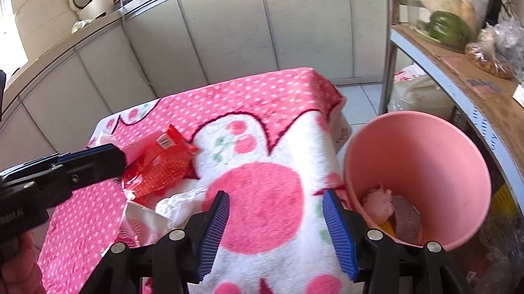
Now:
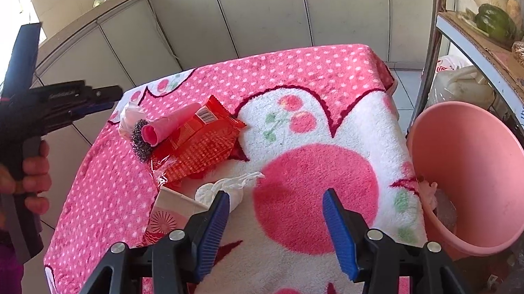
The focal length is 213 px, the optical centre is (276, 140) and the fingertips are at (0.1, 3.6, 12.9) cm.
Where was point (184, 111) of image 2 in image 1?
[149, 138]
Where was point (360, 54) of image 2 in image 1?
[302, 77]
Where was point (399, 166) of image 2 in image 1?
[322, 177]
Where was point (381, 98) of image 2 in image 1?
[313, 117]
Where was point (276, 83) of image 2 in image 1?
[226, 110]
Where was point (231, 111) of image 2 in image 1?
[188, 137]
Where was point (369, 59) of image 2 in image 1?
[309, 81]
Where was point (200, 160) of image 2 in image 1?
[160, 179]
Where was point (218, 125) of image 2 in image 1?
[175, 149]
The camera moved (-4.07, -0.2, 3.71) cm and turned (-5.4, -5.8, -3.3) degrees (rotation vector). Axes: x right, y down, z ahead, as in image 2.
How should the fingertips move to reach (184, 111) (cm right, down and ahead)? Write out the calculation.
Same point in image 1: (149, 138)
Lens distortion: too large to triangulate
Depth ~ 24.4 cm
Right of the camera ~ -11.4 cm
Down from the camera ~ -3.5 cm
Offset = (right, down, depth) - fingertips = (-11.4, -3.5, 24.4) - (0.1, 3.6, 12.9) = (-11.5, -7.1, 11.5) cm
If I closed now, would that point be between the fingertips? no
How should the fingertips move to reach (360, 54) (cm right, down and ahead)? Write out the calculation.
Same point in image 1: (302, 77)
Lens distortion: too large to triangulate
Depth ~ 27.0 cm
Right of the camera ~ 12.1 cm
Down from the camera ~ -12.3 cm
Offset = (right, down, depth) - fingertips = (12.1, -12.3, 27.0) - (0.1, 3.6, 12.9) = (12.0, -15.9, 14.1) cm
If I closed now, would that point be between the fingertips? no
